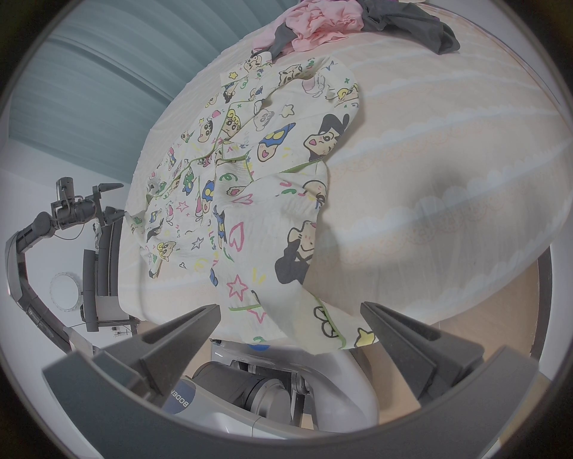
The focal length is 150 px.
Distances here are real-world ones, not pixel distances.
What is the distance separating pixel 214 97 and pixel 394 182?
420 mm

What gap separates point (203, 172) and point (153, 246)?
16.9cm

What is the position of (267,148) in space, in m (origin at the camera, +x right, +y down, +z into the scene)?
(-0.021, -0.092, 0.163)

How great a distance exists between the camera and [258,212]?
0.123 meters

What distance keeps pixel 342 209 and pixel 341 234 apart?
23mm

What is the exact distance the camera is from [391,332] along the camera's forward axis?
0.054m

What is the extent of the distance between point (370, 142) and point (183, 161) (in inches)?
13.60

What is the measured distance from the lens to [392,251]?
108 millimetres

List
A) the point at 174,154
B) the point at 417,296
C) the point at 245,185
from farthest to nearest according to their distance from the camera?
1. the point at 174,154
2. the point at 245,185
3. the point at 417,296

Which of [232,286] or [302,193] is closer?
[302,193]

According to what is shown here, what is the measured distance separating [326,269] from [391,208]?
0.076 meters

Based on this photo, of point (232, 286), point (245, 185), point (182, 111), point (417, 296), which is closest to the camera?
point (417, 296)

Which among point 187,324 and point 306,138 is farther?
point 306,138

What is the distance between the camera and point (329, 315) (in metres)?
0.104

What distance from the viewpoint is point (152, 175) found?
419mm

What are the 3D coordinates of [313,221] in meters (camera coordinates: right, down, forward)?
(0.023, -0.007, 0.128)

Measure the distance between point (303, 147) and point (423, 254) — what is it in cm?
14.5

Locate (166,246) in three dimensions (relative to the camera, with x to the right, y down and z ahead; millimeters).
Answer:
(-207, 28, 226)

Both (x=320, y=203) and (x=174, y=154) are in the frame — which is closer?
(x=320, y=203)

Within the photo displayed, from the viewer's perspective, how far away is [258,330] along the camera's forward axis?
0.138m

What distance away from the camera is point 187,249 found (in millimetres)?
215

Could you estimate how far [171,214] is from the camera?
0.257 metres

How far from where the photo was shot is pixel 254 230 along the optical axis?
11.5 cm
